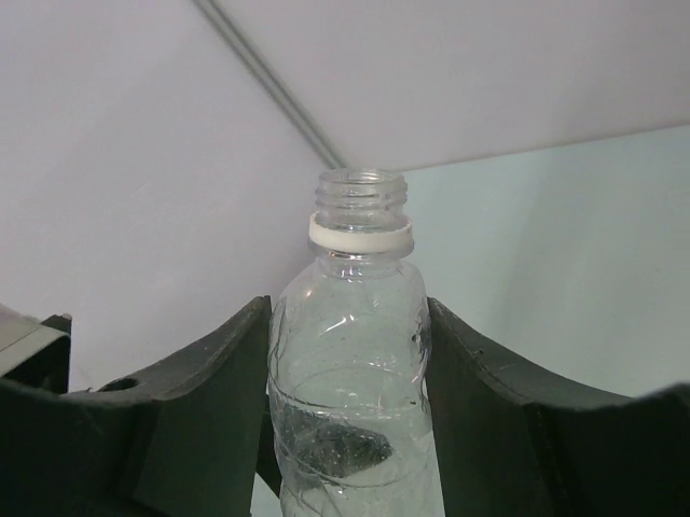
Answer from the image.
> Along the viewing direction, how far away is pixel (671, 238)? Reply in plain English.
The camera is separated from pixel (671, 238) by 459 millimetres.
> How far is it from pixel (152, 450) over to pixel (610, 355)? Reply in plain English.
distance from pixel (152, 450) to pixel (610, 355) is roughly 471 millimetres
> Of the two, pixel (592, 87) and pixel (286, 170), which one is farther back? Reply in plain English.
Of pixel (592, 87) and pixel (286, 170), the one farther from the camera is pixel (286, 170).
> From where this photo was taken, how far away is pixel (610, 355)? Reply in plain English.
The camera sees pixel (610, 355) at a depth of 422 millimetres.
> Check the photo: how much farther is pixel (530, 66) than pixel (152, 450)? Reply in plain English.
The range offset of pixel (530, 66) beyond pixel (152, 450) is 518 millimetres.
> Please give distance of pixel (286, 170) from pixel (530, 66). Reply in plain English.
The vector from pixel (286, 170) to pixel (530, 66) has a length of 503 millimetres.
